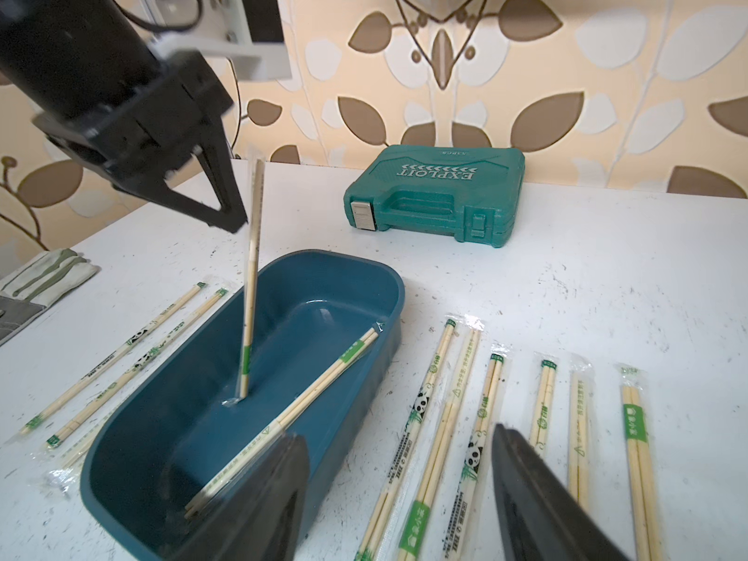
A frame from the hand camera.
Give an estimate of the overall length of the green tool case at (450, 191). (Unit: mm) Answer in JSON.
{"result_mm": 239}
